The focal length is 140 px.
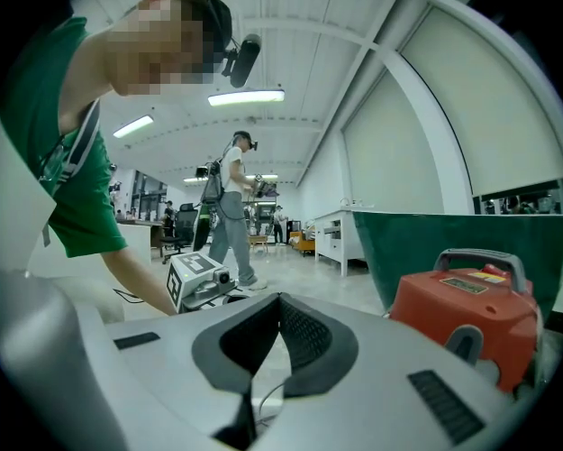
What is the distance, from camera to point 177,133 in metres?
2.303

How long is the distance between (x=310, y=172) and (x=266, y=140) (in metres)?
1.698

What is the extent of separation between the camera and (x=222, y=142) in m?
3.068

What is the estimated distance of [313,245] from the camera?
2.649m

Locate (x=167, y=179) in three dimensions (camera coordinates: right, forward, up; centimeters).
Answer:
(-438.6, 424.0, 177.2)

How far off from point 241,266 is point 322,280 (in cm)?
80.4

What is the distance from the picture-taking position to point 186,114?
6.250ft

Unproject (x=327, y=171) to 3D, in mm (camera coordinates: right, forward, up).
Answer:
(1012, 2809, 1185)

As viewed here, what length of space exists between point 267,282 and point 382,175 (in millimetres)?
1879

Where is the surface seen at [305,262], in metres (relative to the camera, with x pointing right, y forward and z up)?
(0.413, 2.245, -0.620)

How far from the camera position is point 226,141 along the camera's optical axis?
302.2 cm

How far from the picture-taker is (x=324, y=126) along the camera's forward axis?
7.753 feet

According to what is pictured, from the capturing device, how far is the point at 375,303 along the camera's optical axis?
0.739 metres

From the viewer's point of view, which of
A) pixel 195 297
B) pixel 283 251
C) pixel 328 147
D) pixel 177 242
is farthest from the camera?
pixel 283 251

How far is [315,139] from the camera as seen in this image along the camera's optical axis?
10.059 ft

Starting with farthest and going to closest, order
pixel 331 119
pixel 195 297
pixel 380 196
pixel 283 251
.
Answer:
pixel 283 251 > pixel 331 119 > pixel 380 196 > pixel 195 297

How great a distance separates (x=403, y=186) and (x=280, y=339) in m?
1.750

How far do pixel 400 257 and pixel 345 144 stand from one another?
8.372ft

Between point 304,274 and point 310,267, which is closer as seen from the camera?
point 304,274

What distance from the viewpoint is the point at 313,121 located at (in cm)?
245.3

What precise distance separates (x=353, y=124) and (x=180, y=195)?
601.1cm

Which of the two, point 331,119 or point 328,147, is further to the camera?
point 328,147

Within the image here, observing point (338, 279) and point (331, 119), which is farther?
point (331, 119)
